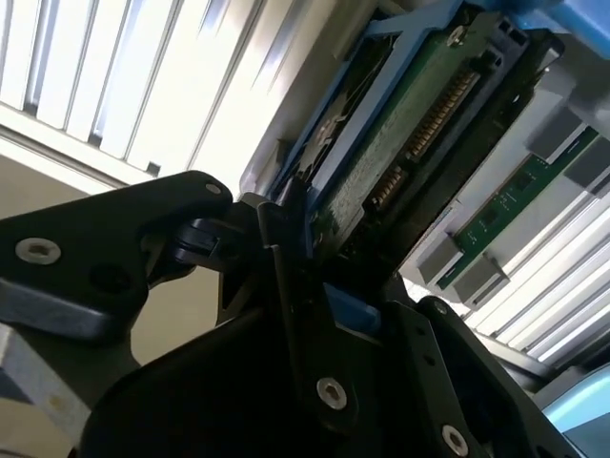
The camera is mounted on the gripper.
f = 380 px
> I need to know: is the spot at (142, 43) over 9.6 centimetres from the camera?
Yes.
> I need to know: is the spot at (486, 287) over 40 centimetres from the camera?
No.
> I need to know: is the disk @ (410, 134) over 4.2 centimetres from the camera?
Yes.
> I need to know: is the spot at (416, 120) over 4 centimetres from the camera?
Yes.
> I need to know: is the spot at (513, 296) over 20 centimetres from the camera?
Yes.
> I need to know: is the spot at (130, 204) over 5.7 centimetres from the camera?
Yes.
